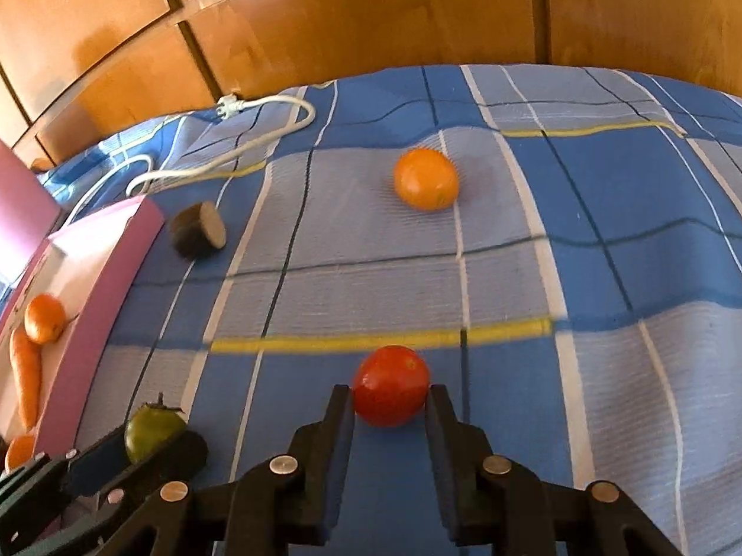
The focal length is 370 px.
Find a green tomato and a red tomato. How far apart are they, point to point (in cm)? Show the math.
Green tomato: at (152, 430), depth: about 11.9 cm
Red tomato: at (392, 385), depth: about 11.3 cm
Difference in the image plane: about 10.1 cm
Depth difference = 11.9 - 11.3 = 0.6 cm
Total distance = sqrt(difference in the image plane^2 + depth difference^2) = sqrt(10.1^2 + 0.6^2) = 10.1 cm
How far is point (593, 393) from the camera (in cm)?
11.7
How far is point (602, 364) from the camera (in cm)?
12.3
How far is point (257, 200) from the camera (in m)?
0.24
